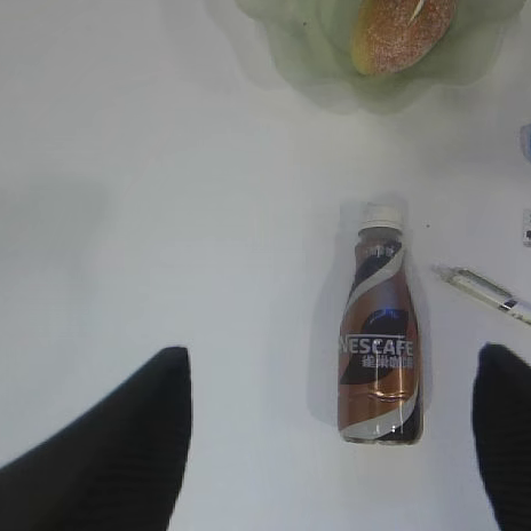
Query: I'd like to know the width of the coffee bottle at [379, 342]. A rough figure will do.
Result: around 5 cm
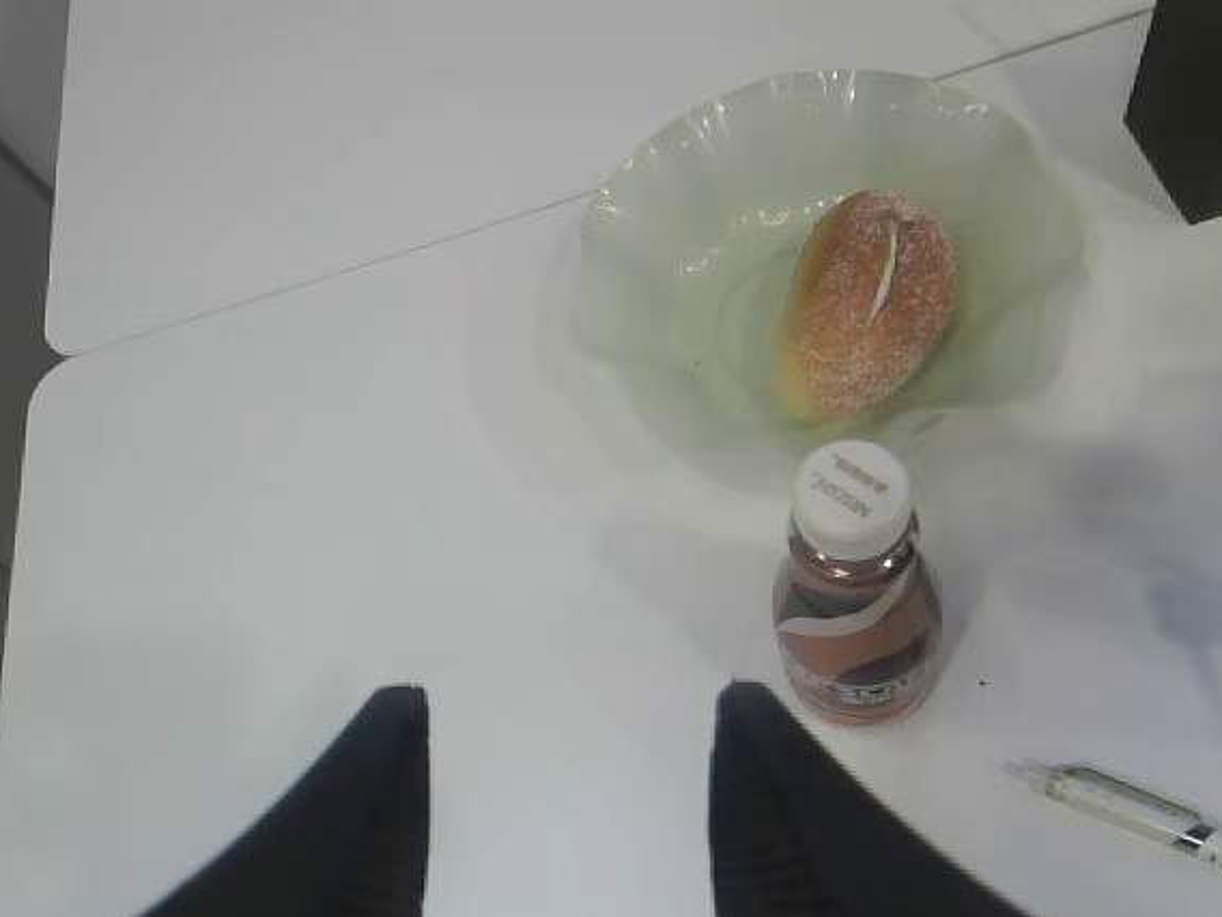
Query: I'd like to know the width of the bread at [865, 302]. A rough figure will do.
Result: around 6 cm
